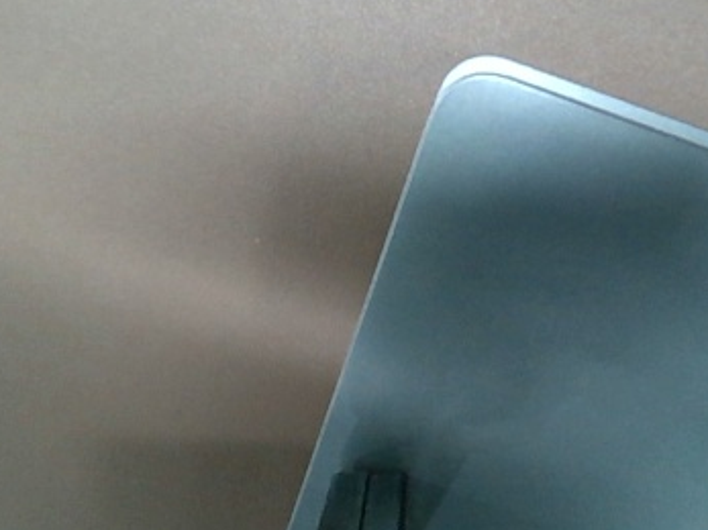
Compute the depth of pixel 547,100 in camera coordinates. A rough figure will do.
16 cm
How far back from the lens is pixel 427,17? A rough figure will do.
16 cm
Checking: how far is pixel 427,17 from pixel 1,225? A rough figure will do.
11 cm
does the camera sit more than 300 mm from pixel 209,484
No
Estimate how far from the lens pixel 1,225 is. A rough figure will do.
19 cm
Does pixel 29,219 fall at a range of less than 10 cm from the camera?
No
